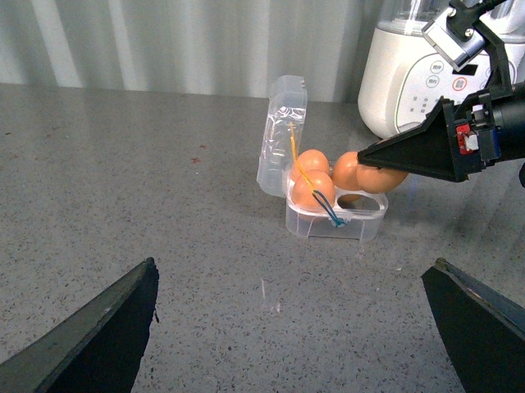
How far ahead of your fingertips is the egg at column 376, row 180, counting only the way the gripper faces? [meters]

0.190 meters

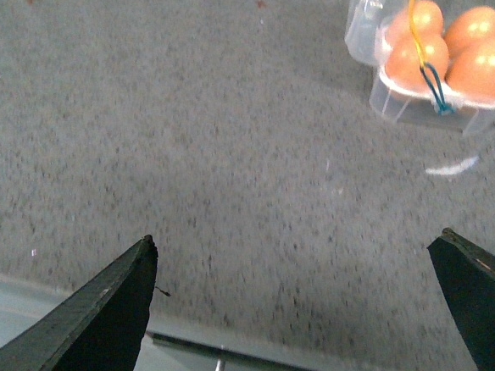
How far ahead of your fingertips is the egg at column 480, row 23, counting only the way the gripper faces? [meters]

0.195 meters

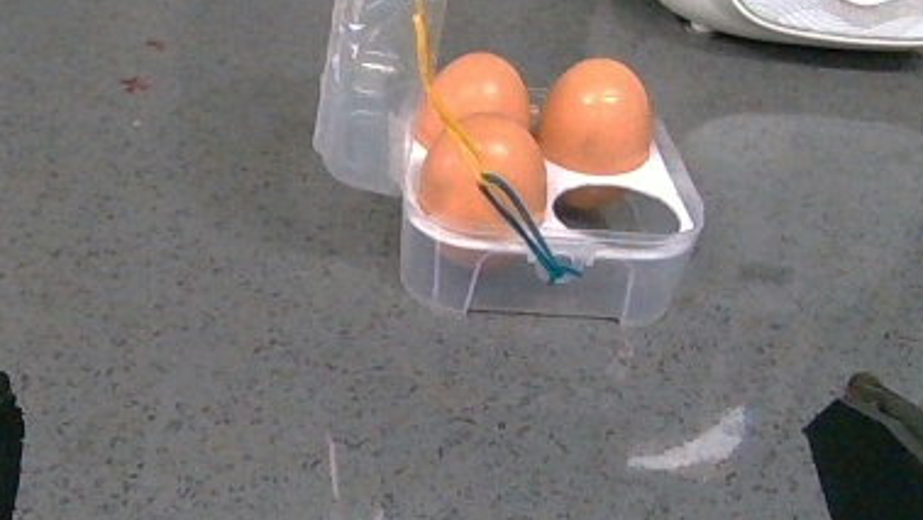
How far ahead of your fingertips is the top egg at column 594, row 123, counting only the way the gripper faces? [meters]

0.229 meters

